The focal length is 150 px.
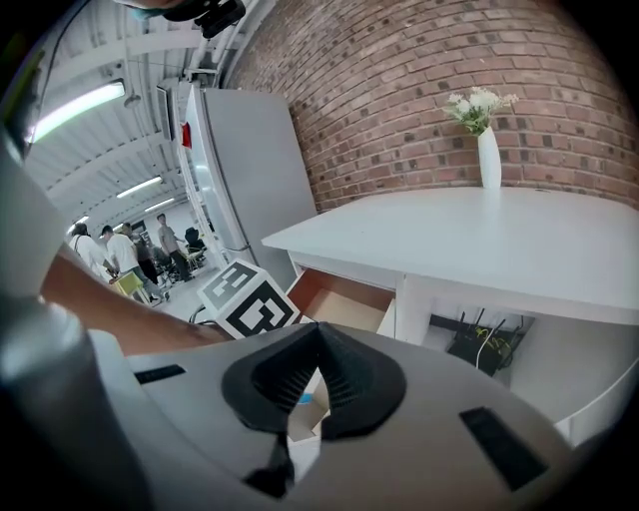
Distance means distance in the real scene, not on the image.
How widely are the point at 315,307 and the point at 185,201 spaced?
6856 millimetres

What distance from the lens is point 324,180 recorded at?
884 mm

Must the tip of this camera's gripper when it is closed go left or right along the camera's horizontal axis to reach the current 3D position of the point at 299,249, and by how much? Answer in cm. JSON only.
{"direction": "left", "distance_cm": 3.0}

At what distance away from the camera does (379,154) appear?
0.60m

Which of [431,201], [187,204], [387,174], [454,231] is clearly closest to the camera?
[454,231]

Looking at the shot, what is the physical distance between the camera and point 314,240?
0.899ft

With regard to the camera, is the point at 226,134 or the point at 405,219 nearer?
the point at 405,219

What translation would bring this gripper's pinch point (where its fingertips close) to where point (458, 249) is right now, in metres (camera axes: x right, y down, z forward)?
(0.147, -0.058, 0.016)

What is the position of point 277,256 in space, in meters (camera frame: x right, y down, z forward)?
(-0.233, 0.018, 0.791)

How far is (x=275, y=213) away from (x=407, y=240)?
2.317ft

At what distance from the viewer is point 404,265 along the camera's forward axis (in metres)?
0.13

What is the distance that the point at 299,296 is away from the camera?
18.10 inches

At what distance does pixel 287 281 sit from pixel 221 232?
0.48 m

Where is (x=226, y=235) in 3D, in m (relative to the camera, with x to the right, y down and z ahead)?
(-0.494, -0.098, 0.716)

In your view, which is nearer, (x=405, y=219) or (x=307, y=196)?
(x=405, y=219)

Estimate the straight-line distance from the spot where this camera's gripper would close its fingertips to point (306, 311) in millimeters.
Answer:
396

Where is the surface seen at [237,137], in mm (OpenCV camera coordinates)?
(-391, -546, 553)

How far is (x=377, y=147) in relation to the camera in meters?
0.59

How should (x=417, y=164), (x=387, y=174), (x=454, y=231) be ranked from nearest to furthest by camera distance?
(x=454, y=231), (x=417, y=164), (x=387, y=174)

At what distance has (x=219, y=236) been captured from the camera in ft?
2.91

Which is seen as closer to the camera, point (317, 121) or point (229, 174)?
point (229, 174)

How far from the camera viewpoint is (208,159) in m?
0.49

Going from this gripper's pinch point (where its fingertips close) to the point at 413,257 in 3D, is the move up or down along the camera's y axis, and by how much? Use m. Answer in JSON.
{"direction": "up", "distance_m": 0.049}

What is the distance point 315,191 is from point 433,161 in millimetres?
718

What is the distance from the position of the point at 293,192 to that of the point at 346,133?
0.43 metres

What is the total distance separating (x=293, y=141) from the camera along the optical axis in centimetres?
77.5

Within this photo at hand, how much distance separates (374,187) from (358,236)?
23.57 inches
